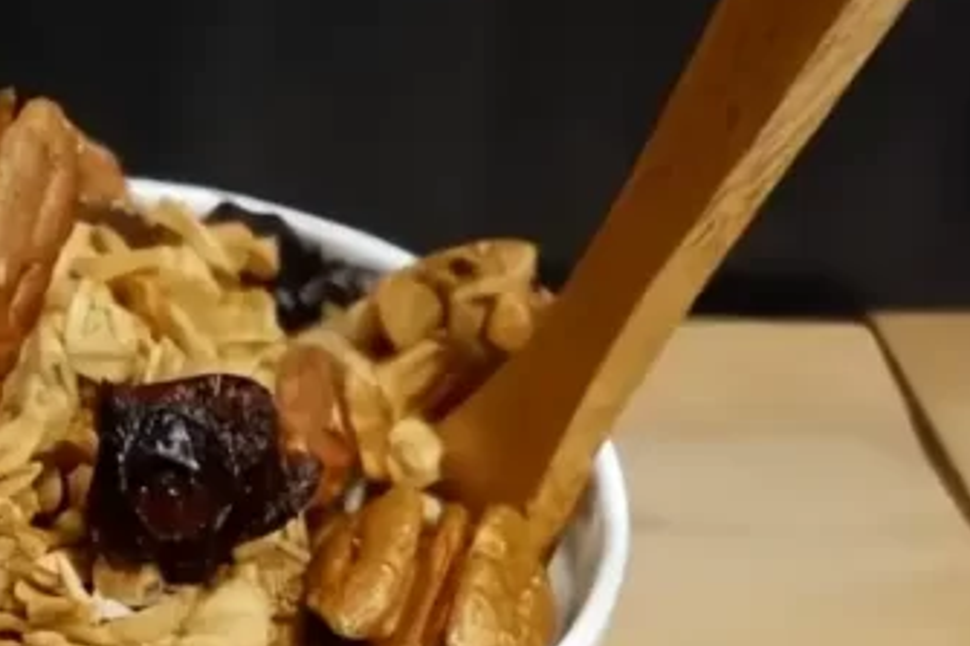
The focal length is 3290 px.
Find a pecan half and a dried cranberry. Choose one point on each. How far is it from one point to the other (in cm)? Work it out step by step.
Pecan half: pixel (499, 603), depth ≈ 28.8 cm
Dried cranberry: pixel (189, 473), depth ≈ 27.9 cm
Difference in the image plane ≈ 2.8 cm
Depth difference = 28.8 - 27.9 = 0.9 cm
Straight-line distance = √(difference in the image plane² + depth difference²) = √(2.8² + 0.9²) = 2.9 cm
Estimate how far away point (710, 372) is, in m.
0.420
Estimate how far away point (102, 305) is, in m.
0.296
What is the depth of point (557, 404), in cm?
29.9
